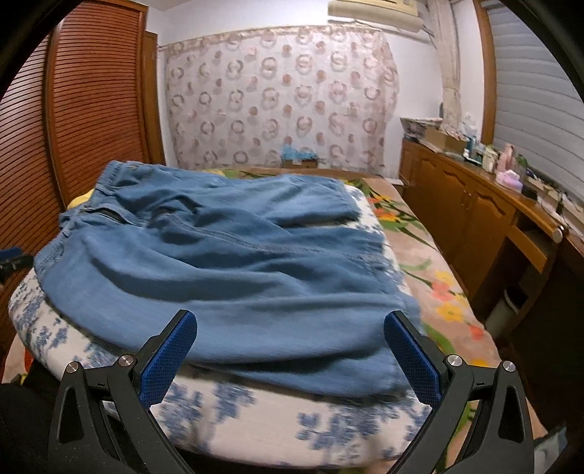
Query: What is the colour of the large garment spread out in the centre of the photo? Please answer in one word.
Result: Blue
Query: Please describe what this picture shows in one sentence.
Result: A large piece of clothing is laid out on a flower-patterned sheet in a room with a patterned curtain and wooden furniture, with a dark gripper visible at the bottom.
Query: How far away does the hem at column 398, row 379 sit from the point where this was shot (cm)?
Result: 12.6
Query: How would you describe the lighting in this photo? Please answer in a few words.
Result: Bright and fairly even
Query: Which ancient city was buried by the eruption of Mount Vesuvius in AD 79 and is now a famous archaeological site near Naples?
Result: The city was Pompeii.
